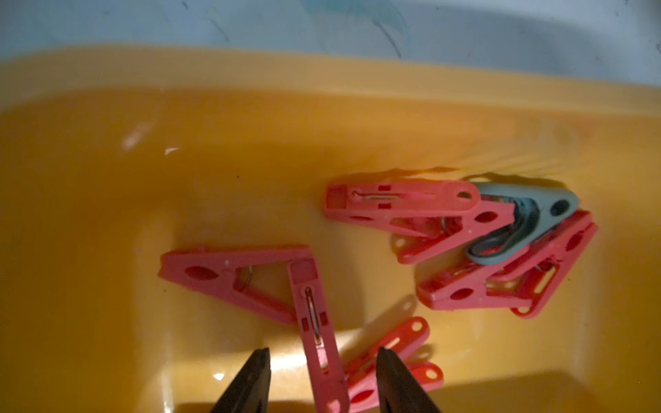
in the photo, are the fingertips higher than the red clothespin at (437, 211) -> No.
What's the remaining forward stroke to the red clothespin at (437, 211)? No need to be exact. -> The red clothespin at (437, 211) is 2 centimetres ahead.
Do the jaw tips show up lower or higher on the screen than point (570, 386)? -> The jaw tips are higher in the picture.
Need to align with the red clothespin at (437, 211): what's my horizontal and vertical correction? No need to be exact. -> The offset is 5 centimetres right and 5 centimetres up.
